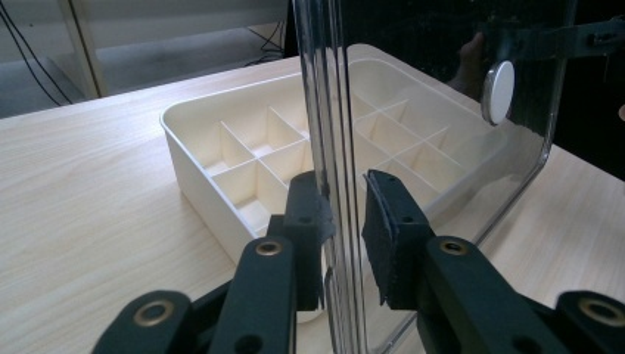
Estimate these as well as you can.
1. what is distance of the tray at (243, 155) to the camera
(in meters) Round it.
I'd estimate 0.29 meters.
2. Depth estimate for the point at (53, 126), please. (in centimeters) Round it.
The point at (53, 126) sits about 33 centimeters away.
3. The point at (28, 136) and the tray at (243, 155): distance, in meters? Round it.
approx 0.22 meters
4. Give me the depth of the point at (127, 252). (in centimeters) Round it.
Somewhere near 25 centimeters.
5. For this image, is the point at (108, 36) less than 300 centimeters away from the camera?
Yes.
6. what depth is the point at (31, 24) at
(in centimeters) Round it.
It's 106 centimeters away.
